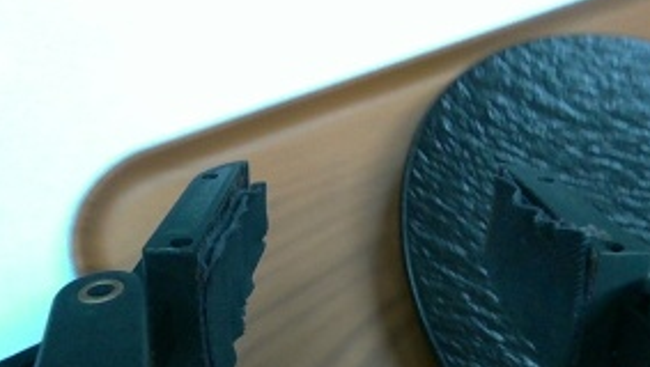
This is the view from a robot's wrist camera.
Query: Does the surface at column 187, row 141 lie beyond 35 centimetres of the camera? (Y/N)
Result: N
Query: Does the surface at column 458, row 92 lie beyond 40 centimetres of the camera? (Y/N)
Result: N
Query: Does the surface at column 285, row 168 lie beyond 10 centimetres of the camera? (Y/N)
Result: Y
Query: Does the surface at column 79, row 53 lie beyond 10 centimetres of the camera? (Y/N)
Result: Y
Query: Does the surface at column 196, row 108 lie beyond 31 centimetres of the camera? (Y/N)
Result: N
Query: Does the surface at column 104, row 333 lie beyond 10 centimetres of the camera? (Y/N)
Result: N
